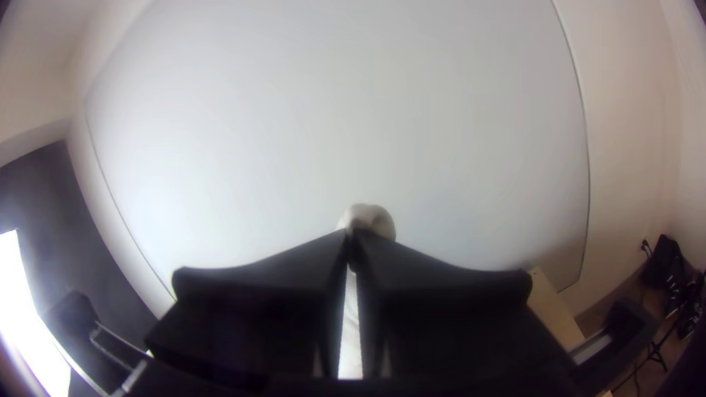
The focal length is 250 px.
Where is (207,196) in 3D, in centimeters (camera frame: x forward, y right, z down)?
(68.2, -45.2, 8.6)

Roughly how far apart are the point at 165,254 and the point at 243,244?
0.497 m

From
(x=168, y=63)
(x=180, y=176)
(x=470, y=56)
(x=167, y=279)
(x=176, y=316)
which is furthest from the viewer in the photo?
(x=167, y=279)

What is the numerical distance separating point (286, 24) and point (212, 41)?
21.7 cm

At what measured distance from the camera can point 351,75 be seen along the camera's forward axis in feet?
1.753

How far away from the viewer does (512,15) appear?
438 millimetres

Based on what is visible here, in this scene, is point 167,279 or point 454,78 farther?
point 167,279

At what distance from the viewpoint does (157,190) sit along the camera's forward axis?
28.02 inches

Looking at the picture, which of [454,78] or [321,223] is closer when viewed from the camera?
[454,78]

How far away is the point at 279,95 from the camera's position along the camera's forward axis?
0.564m

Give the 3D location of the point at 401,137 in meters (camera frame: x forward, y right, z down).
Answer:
(0.567, 0.110, -0.072)

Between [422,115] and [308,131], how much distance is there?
0.265m

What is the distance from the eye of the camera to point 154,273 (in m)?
0.921

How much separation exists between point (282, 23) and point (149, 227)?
0.954m

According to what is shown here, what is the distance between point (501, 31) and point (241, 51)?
63.5cm

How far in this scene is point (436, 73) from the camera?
51.3 centimetres

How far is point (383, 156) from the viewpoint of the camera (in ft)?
1.920

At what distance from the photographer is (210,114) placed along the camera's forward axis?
1.957 feet

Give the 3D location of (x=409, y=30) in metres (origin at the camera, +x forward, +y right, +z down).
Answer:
(0.488, 0.122, -0.304)

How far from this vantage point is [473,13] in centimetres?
45.4

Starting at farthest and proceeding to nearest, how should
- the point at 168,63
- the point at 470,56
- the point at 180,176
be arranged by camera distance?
the point at 180,176 > the point at 168,63 > the point at 470,56

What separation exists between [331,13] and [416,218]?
1.771ft
